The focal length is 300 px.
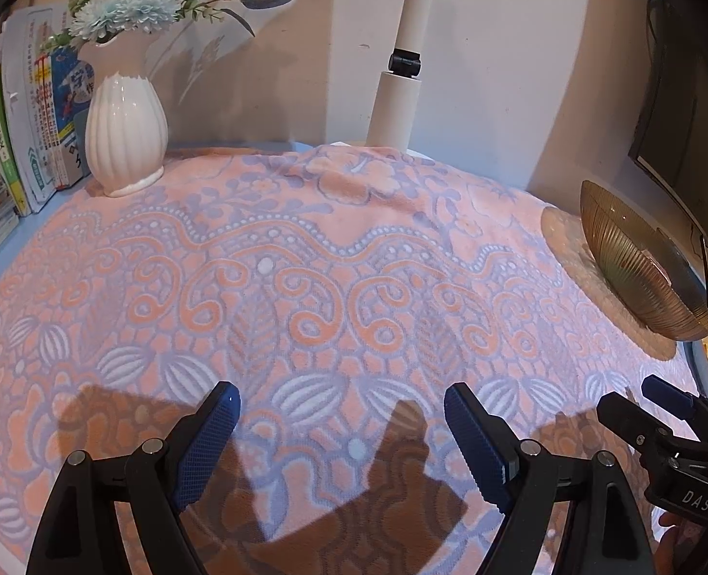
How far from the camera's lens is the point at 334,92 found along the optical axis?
33.3cm

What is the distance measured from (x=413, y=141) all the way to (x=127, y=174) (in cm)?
35.8

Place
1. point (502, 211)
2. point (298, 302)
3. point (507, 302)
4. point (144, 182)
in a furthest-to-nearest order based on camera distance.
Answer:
point (502, 211) > point (144, 182) > point (507, 302) > point (298, 302)

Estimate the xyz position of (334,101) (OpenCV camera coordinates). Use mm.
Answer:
(-23, -250, 342)

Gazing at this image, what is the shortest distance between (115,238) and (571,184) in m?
0.621

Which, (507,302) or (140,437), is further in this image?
(507,302)

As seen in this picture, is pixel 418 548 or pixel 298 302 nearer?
pixel 418 548

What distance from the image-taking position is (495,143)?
1.209 feet

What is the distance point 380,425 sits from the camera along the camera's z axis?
0.120m

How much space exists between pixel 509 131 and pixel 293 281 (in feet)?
1.294

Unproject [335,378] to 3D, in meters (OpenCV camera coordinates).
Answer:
(-0.008, 0.042, 0.133)

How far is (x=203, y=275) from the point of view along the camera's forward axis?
16.4 cm

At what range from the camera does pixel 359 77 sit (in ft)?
1.040

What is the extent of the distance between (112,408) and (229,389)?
0.067 m

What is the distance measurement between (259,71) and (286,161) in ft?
0.587

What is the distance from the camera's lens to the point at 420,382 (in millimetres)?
138

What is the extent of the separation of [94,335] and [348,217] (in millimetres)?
196

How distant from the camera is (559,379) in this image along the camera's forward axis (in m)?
0.151

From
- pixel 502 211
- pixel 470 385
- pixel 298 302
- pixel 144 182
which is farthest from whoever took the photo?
pixel 502 211

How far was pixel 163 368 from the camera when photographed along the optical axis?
117 millimetres

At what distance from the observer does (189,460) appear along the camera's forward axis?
2.46 inches

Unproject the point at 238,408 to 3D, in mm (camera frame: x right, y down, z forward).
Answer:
(-47, 49, 107)
